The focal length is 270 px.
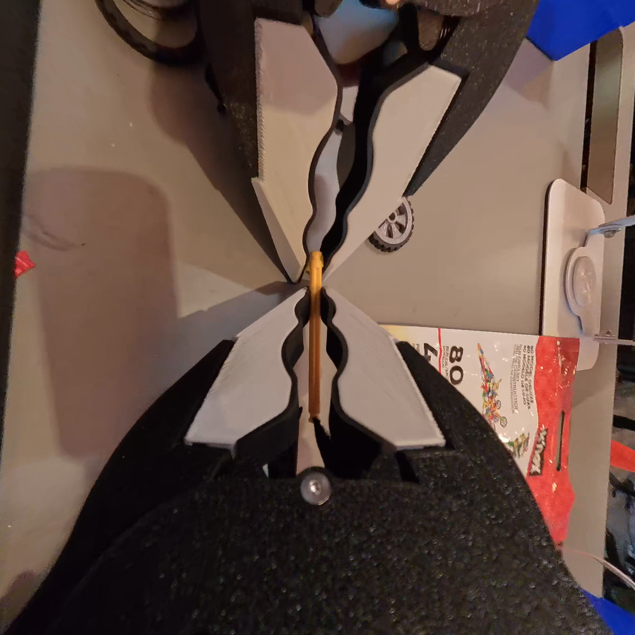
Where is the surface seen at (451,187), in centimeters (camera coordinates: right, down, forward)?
(11.2, -10.9, 22.3)

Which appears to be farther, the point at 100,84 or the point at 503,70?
the point at 100,84

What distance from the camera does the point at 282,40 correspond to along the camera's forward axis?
7.2 cm

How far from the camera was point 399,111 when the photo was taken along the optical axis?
8.9 centimetres

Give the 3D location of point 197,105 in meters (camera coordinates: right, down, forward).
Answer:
(-0.059, -0.104, 0.131)

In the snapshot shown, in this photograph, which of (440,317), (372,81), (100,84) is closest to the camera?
(372,81)

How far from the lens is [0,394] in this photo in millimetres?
99

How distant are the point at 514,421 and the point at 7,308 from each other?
14.44 inches

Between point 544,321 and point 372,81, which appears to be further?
point 544,321

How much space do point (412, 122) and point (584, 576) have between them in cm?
63.7

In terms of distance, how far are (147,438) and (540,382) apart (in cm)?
36.7

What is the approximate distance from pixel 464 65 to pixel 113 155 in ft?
0.455

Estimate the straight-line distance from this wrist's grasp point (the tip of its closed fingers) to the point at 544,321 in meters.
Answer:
0.293

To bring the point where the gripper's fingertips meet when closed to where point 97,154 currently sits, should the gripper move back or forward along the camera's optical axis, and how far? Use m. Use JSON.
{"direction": "back", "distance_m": 0.039}

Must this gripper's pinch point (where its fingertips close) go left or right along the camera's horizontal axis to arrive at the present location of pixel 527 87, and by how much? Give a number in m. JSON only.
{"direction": "right", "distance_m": 0.217}

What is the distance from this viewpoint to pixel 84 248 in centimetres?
11.2

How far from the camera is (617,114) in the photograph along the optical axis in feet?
1.302

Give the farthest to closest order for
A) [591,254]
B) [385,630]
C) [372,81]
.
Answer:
[591,254], [372,81], [385,630]

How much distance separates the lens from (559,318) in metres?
0.317

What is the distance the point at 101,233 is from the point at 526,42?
0.422 m

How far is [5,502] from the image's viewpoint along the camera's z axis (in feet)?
0.335

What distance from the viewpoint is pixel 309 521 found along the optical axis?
47 mm

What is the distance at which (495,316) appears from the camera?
0.259 metres

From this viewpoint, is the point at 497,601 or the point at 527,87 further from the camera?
the point at 527,87

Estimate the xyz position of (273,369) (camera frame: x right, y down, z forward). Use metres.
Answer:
(-0.014, 0.016, 0.083)

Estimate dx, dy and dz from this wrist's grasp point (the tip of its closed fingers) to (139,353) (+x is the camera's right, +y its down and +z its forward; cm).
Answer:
(-8.2, 3.1, -3.0)
